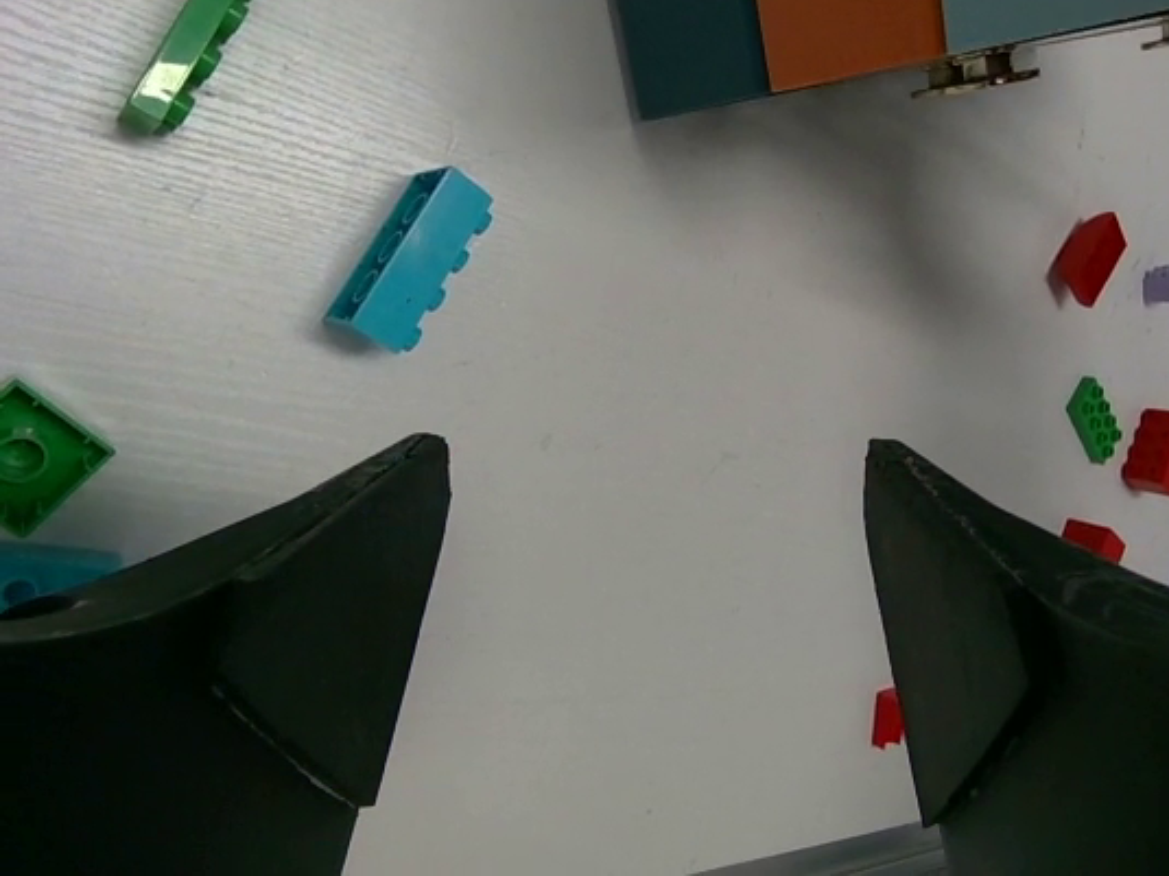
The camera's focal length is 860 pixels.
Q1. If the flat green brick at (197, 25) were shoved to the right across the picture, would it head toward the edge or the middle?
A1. the middle

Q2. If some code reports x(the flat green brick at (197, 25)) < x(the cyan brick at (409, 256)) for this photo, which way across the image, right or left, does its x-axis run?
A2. right

